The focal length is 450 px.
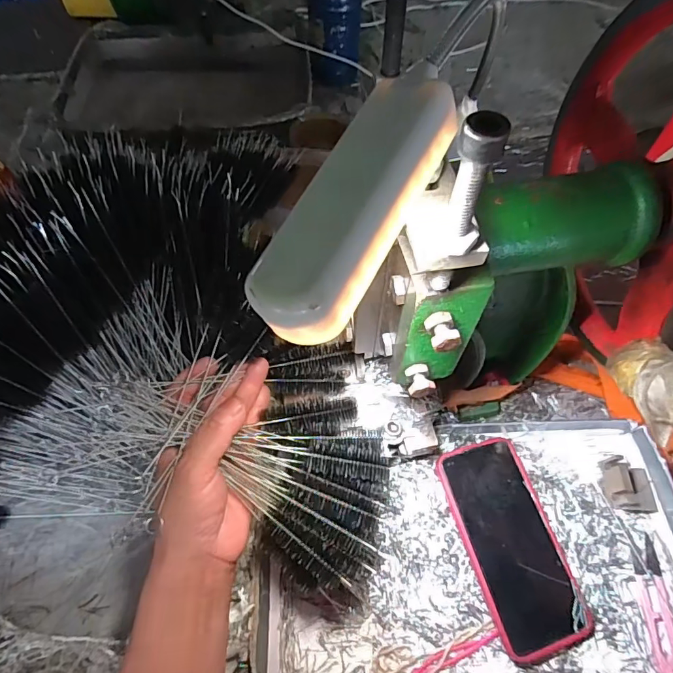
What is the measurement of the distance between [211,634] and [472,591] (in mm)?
214

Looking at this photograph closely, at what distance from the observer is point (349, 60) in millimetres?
710

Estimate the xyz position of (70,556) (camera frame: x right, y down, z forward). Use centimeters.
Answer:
(-22.9, 19.0, 39.2)

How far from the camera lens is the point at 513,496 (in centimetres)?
39.7

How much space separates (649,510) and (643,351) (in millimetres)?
187

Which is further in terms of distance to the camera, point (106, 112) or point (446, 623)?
point (106, 112)

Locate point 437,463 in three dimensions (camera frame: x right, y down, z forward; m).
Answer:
(0.090, 0.113, 0.405)

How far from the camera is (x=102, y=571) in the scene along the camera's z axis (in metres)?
0.387

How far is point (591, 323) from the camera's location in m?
0.378

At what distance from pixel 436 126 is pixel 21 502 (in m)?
0.466

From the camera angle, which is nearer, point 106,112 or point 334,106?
point 106,112

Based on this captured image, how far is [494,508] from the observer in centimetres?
39.1

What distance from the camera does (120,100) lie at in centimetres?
70.0

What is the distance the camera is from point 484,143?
14.0 centimetres

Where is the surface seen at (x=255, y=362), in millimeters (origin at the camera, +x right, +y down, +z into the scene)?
(-62, 20, 351)

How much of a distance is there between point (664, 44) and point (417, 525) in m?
0.991

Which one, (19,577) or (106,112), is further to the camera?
(106,112)

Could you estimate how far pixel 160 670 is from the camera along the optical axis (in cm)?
25.9

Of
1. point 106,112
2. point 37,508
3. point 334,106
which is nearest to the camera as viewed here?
point 37,508

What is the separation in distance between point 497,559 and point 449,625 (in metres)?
0.065

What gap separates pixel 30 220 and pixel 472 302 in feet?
1.186

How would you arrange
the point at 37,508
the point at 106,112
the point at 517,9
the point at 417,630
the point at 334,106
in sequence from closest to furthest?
the point at 417,630
the point at 37,508
the point at 106,112
the point at 334,106
the point at 517,9

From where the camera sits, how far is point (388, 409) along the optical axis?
388 millimetres
